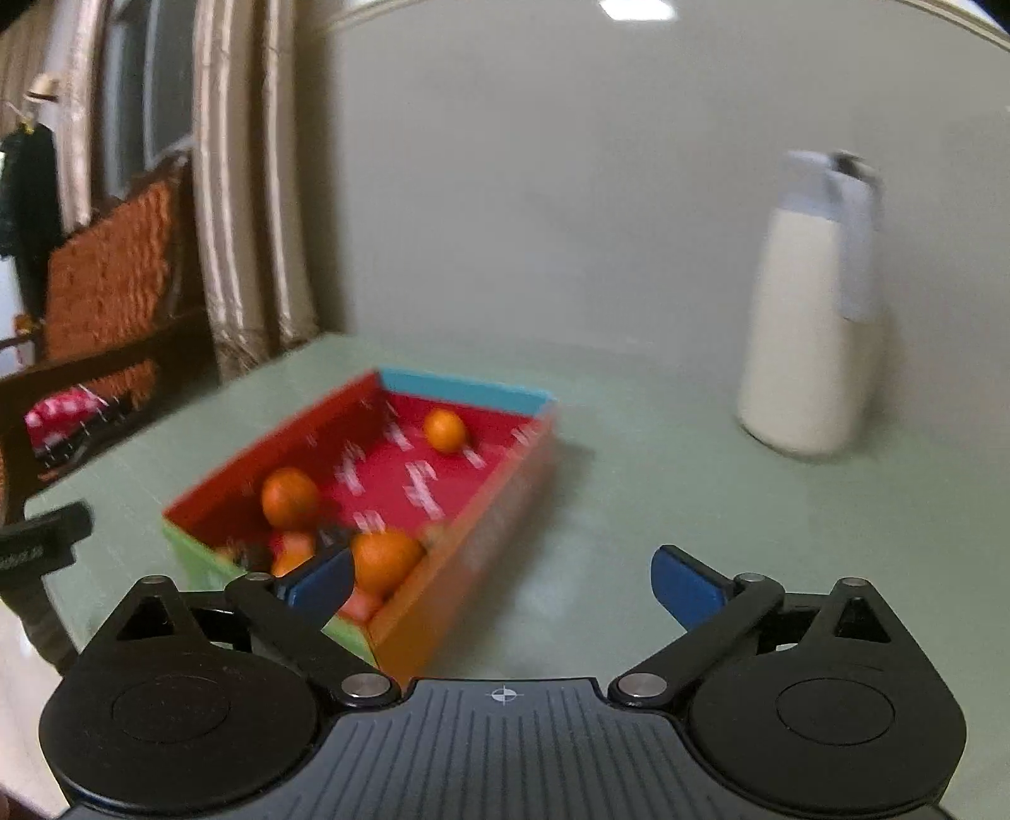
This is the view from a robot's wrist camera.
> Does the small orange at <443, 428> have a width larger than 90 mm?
Nope
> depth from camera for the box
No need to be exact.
Its depth is about 378 mm.
